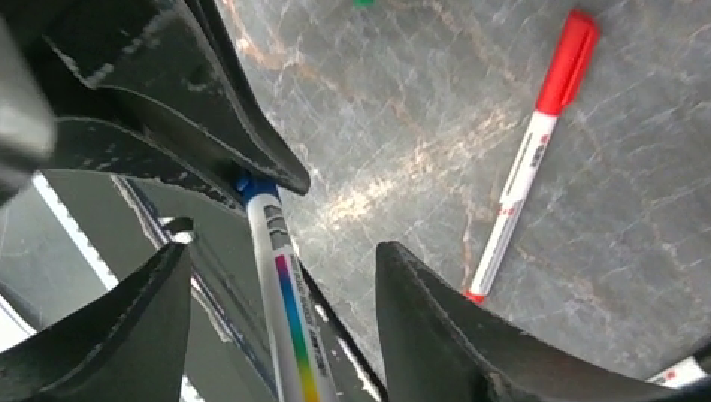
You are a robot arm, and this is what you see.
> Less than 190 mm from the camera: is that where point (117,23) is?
yes
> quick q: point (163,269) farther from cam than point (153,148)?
no
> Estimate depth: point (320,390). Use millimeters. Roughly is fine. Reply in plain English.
Somewhere near 116 mm.
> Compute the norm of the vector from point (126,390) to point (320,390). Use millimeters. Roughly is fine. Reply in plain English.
39 mm or so.
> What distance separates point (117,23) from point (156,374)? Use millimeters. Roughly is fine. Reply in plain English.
That's roughly 59 mm.
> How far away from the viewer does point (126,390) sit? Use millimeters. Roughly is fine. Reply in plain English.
The depth is 86 mm.
